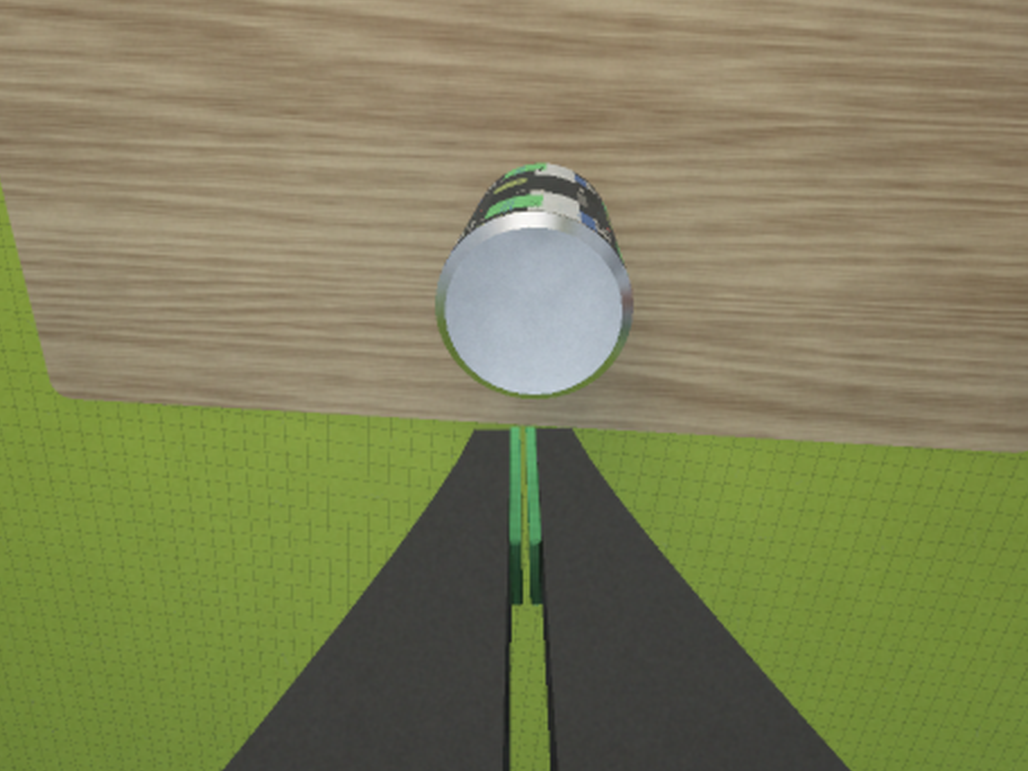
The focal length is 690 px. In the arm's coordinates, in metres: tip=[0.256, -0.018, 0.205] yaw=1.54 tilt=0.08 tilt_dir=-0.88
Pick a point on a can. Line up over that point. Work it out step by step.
Can: pixel (535, 287)
Spot straight below the gripper: (538, 280)
Error right in the image ≈ -0.002 m
Error up in the image ≈ -0.003 m
Image right, in the arm's axes = (cos(yaw), sin(yaw)) = (cos(1.54), sin(1.54)) = (0.031, 1.000)
Image up, in the arm's axes = (-sin(yaw), cos(yaw)) = (-1.000, 0.031)
Move = error right × image right + error up × image up = -0.002 × (0.031, 1.000) + (-0.003) × (-1.000, 0.031) = (0.003, -0.002) m
New position = tip + move = (0.256, -0.018) + (0.003, -0.002) = (0.259, -0.020) m
Distance to move = √(0.003² + (-0.002)²) = 0.004 m
Lined up to begin with (within 0.02 m)? 0.004 < 0.02, so yes
